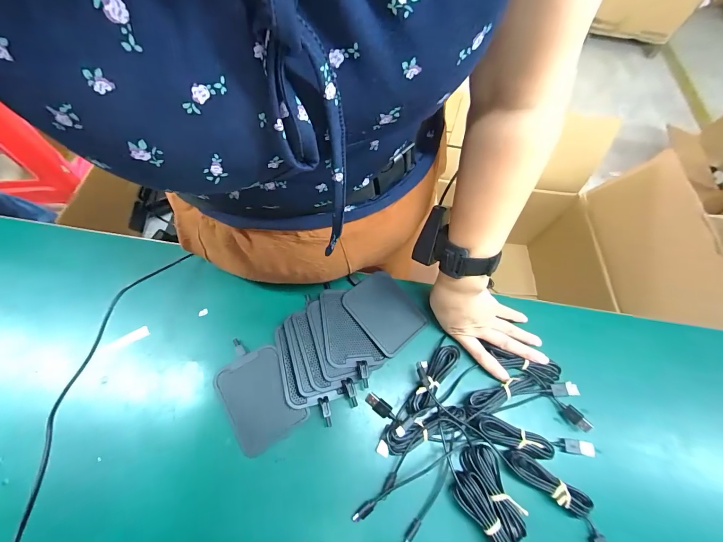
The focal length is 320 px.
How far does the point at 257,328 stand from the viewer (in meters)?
0.425

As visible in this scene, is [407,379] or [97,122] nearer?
[97,122]

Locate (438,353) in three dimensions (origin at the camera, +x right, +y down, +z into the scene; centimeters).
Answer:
(9.5, 10.2, 39.8)

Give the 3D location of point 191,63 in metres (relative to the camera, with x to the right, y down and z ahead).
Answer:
(-0.066, -0.081, 0.127)

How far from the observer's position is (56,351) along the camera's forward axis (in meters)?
0.395

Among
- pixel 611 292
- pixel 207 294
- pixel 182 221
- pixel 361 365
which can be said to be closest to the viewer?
pixel 182 221

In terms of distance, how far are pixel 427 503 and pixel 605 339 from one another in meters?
0.506

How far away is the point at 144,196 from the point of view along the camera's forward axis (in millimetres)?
1120

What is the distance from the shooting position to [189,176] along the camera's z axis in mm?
161

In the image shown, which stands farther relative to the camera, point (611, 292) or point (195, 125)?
point (611, 292)

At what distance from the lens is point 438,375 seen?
0.380 metres

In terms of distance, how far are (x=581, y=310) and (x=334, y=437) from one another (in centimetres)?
59.9

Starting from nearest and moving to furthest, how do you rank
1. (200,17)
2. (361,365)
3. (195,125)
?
(200,17) < (195,125) < (361,365)

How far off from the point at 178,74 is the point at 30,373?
0.436m

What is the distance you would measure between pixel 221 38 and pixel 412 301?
361 millimetres

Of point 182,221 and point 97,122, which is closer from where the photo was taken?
point 97,122

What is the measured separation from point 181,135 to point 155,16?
4.2 cm

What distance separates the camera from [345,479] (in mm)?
356

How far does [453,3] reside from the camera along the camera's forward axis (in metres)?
0.136

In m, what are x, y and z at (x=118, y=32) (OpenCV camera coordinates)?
(-0.086, -0.084, 0.114)

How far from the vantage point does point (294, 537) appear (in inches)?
12.88

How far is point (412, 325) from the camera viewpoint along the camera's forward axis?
16.77 inches

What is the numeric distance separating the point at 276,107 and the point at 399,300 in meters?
0.328
